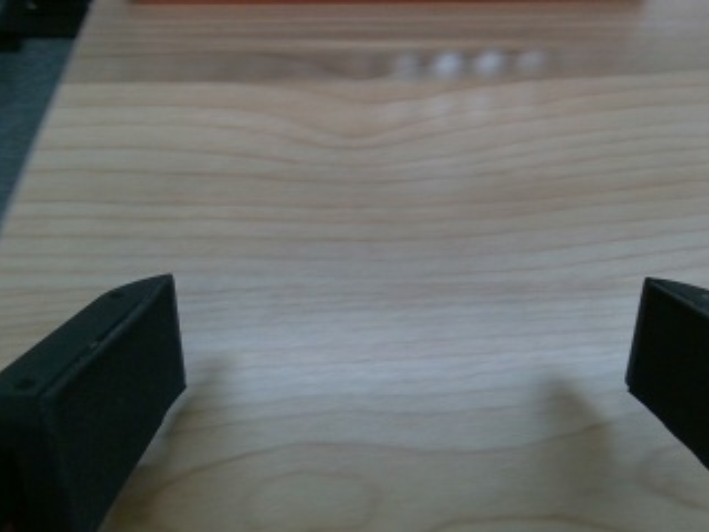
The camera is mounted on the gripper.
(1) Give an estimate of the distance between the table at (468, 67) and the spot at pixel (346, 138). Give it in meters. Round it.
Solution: 0.05 m
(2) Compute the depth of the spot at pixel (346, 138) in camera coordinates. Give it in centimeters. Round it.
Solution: 15 cm
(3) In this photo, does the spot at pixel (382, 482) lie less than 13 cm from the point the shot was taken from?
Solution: Yes
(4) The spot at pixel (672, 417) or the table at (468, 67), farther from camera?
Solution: The table at (468, 67)
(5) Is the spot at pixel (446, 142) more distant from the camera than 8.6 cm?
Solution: Yes
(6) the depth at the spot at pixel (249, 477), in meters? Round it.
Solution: 0.10 m
